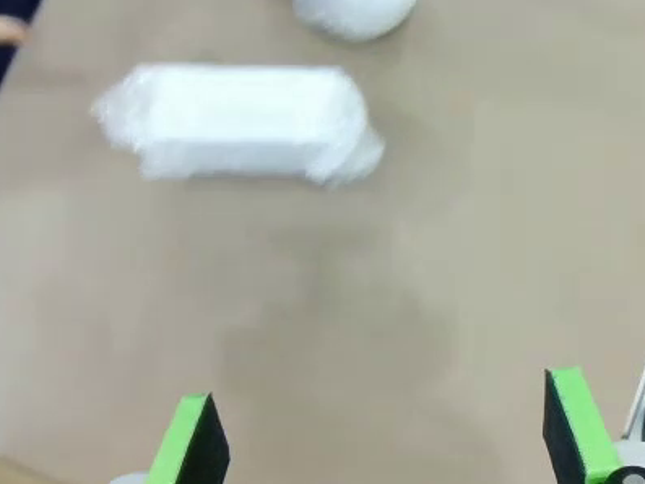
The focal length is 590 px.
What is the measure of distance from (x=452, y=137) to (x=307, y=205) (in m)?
0.121

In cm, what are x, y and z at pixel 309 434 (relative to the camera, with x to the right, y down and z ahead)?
(-1.1, 14.4, 42.6)

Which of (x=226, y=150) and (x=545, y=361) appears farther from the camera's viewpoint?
(x=545, y=361)

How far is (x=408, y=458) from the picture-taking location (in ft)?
1.377

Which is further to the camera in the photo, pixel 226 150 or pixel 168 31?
pixel 168 31

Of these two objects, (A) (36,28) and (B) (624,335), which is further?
(A) (36,28)

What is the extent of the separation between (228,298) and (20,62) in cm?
28.5

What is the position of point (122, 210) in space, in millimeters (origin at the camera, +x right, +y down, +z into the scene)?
(-158, -24, 448)

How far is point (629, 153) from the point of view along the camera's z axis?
1.400ft

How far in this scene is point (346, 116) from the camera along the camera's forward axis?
1.188 feet

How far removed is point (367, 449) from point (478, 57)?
315 mm

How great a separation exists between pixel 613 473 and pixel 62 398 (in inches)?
17.49

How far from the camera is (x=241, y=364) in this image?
0.433m

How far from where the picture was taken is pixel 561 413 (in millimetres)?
118

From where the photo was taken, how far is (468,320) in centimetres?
42.5

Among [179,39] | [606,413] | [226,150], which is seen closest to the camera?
[226,150]

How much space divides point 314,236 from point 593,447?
34.3 centimetres

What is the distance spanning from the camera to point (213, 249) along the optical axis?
1.446ft

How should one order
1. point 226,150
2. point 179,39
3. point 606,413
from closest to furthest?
point 226,150, point 606,413, point 179,39

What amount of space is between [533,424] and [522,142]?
219 millimetres

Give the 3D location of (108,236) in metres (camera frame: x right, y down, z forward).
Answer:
(-0.170, -0.004, 0.447)

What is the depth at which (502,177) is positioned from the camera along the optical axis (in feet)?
1.416

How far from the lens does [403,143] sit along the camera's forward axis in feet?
1.438
